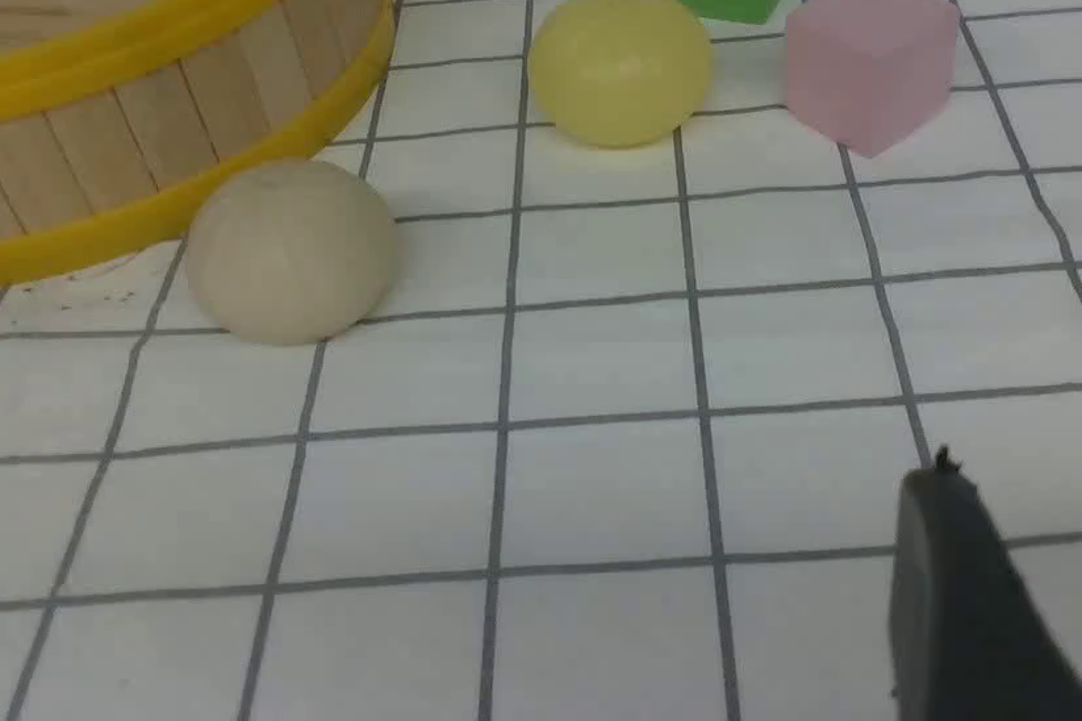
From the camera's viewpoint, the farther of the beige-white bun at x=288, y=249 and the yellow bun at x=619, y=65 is the yellow bun.
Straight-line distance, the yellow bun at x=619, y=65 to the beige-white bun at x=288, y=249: 11.2 cm.
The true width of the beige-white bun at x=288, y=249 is 5.5 cm.
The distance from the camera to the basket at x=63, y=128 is 31.8 cm.
